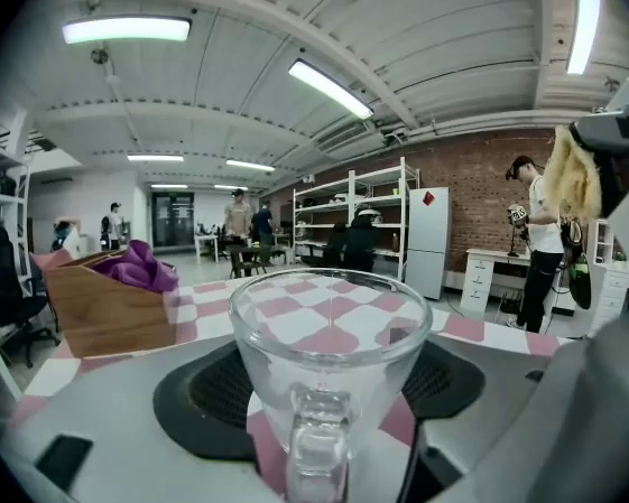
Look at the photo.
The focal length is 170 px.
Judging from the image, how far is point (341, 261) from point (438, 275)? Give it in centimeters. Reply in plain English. About 146 cm apart.
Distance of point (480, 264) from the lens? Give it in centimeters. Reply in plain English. About 150 cm.
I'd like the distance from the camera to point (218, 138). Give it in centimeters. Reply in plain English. It's about 302 cm away.
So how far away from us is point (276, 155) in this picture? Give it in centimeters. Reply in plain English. 414 cm from the camera.
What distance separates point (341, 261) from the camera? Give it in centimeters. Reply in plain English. It's roughly 270 cm from the lens.
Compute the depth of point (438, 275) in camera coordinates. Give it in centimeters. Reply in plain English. The camera is 188 cm from point (438, 275).
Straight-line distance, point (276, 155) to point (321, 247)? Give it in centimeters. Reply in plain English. Around 278 cm, point to point.
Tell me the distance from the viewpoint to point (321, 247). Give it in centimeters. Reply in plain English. 373 cm or so.
